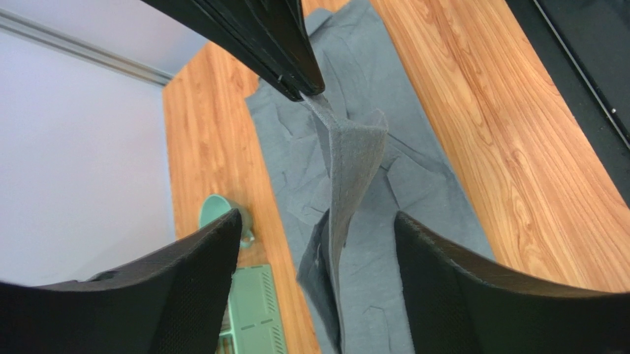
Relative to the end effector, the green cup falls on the left.
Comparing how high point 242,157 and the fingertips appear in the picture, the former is higher.
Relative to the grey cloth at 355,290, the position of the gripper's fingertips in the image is higher.
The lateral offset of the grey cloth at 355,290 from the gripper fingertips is 47 mm to the right.
